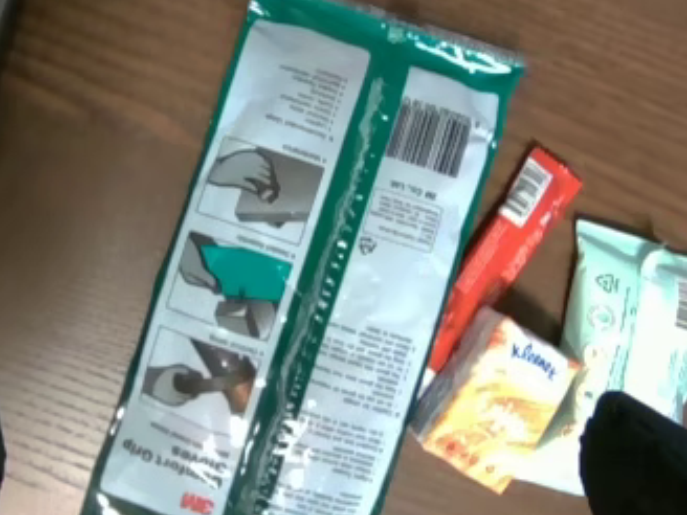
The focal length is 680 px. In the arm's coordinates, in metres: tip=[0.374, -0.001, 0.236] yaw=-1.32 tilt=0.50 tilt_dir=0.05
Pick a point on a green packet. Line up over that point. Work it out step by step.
Green packet: pixel (357, 124)
Spot straight below the gripper: (236, 274)
Error right in the image ≈ 0.056 m
Error up in the image ≈ 0.071 m
Image right, in the arm's axes = (cos(yaw), sin(yaw)) = (cos(-1.32), sin(-1.32)) = (0.248, -0.969)
Image up, in the arm's axes = (-sin(yaw), cos(yaw)) = (0.969, 0.248)
Move = error right × image right + error up × image up = 0.056 × (0.248, -0.969) + 0.071 × (0.969, 0.248) = (0.083, -0.037) m
Target = tip + move = (0.374, -0.001) + (0.083, -0.037) = (0.457, -0.038) m
Length of the move = √(0.083² + (-0.037)²) = 0.091 m
Already lined up (within 0.02 m)? 0.091 ≥ 0.02, so no
